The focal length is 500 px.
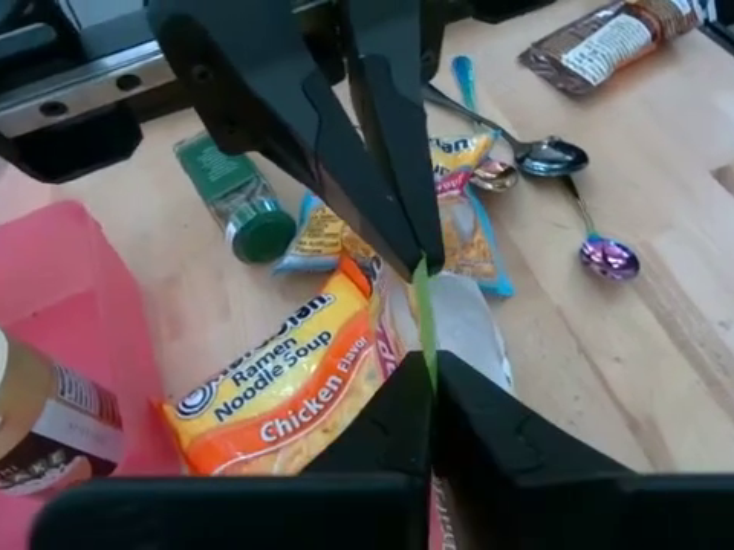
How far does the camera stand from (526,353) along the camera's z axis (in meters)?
0.275

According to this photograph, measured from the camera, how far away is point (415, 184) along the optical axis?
11.3 centimetres

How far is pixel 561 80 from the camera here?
386 mm

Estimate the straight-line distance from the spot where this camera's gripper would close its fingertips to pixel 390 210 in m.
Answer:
0.036

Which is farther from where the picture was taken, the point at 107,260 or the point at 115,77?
the point at 107,260

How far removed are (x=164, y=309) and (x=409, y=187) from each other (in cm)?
26.4

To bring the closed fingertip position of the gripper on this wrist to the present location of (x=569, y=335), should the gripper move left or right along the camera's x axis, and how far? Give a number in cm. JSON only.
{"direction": "right", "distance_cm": 10.2}

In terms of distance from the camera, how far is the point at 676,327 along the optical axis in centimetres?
26.8

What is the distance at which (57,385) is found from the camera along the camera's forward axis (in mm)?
211

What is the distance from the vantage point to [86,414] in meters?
0.224

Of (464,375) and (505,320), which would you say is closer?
(464,375)

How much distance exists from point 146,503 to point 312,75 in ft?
0.329

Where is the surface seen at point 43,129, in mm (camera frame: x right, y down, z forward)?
(-96, -43, 148)

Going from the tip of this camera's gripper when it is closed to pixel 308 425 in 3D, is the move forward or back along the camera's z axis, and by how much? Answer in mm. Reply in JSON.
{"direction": "forward", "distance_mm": 127}

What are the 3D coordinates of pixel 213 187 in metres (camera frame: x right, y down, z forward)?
(-0.100, -0.057, 0.325)

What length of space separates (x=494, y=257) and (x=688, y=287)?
112 mm

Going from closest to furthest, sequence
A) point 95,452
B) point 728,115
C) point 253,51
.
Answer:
1. point 253,51
2. point 95,452
3. point 728,115

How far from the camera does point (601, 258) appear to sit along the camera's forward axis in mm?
285

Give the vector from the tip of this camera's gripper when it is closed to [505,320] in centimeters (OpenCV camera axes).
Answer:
(6.8, 0.6, 17.9)

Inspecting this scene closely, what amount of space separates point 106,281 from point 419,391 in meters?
0.248

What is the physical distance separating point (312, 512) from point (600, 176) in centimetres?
35.1

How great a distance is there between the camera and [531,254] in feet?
1.014

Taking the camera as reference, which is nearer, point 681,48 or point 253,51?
point 253,51

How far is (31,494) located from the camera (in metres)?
0.220

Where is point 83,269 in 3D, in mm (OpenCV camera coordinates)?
(-189, -4, 333)

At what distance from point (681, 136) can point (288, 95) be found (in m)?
0.336

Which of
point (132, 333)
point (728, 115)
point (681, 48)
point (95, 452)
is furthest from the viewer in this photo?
point (681, 48)
